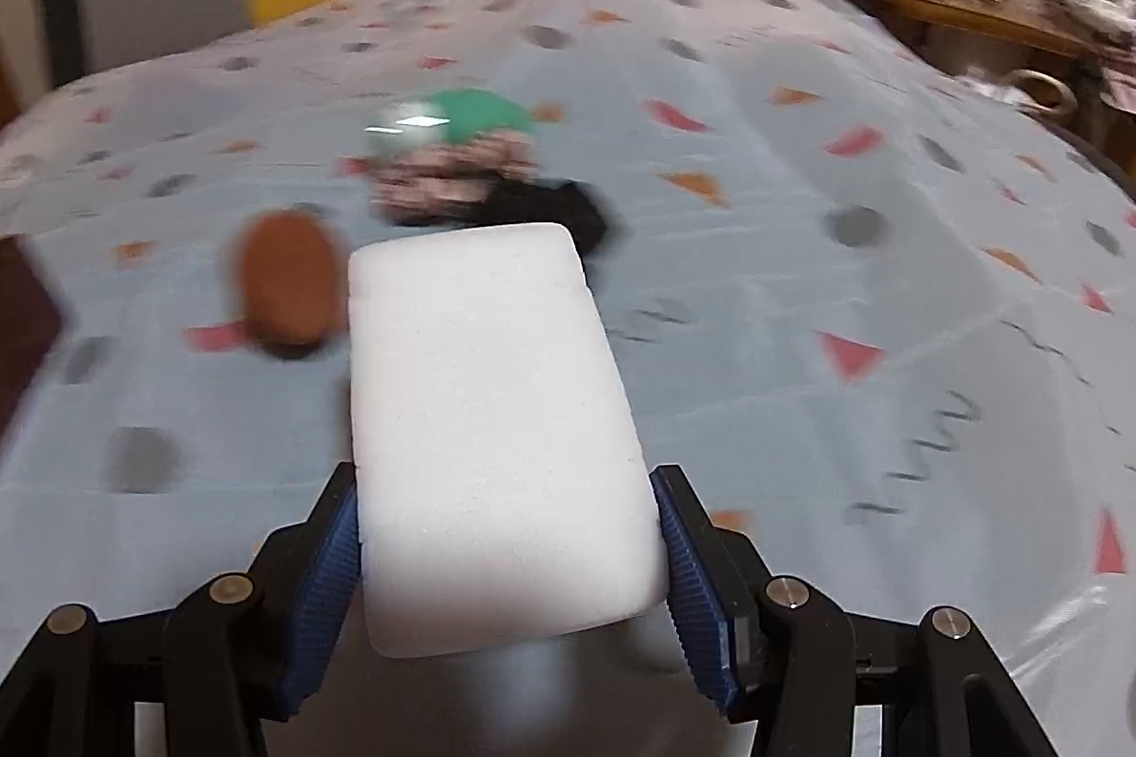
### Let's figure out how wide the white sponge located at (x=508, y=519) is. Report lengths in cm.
5.5 cm

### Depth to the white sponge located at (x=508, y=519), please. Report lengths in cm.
10.2 cm

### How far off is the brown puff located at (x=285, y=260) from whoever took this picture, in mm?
207 mm

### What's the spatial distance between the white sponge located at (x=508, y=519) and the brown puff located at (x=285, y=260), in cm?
14.6 cm

